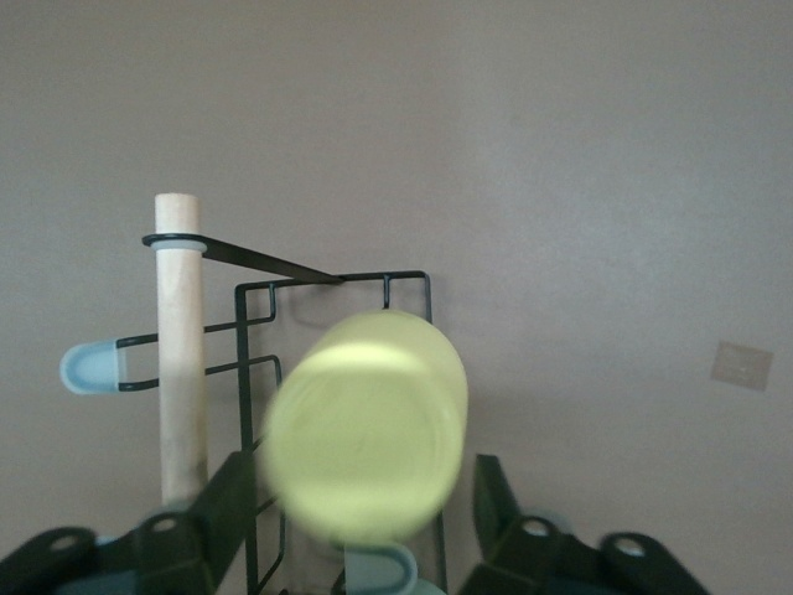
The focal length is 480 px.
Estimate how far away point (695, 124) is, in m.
0.288
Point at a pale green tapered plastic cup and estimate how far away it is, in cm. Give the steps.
Pixel: (364, 424)
Edges: (266, 416), (463, 437)
Span in pixels = √((463 − 266)² + (437 − 416)²) = 198 px
Real span ≈ 5.7 cm
Depth = focal length × real span ÷ span in pixels = 480 × 5.7 ÷ 198 = 13.8 cm
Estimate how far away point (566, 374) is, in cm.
29.5
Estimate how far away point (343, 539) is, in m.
0.140
